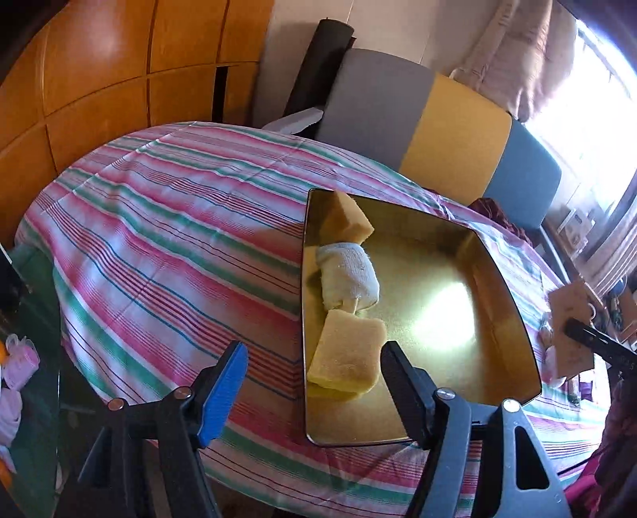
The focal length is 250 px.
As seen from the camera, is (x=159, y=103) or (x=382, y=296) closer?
(x=382, y=296)

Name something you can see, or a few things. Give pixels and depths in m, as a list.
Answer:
- striped tablecloth (167,247): 0.254 m
- rolled white cloth (350,279): 0.222 m
- yellow sponge (349,220): 0.248 m
- gold metal tray (493,314): 0.275 m

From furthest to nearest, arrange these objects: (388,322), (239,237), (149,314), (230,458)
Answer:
(239,237) → (388,322) → (149,314) → (230,458)

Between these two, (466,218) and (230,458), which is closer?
(230,458)

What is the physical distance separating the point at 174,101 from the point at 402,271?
96.8 centimetres

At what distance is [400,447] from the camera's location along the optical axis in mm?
167

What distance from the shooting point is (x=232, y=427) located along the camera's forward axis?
0.158m

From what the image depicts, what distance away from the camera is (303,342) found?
163 mm

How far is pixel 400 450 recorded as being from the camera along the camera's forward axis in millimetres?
165

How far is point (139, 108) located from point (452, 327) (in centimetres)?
99.6

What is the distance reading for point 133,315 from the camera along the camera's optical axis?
0.193 m

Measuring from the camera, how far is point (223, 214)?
30.7cm

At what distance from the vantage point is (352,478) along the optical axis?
0.146 metres

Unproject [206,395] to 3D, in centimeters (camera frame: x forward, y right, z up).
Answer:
(7.1, -3.6, -4.0)

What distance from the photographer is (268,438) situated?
0.159m

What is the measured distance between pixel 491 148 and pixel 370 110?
52.1 centimetres

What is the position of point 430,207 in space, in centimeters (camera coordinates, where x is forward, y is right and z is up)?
(44.3, 23.8, 14.4)

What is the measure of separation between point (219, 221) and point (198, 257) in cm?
6.7
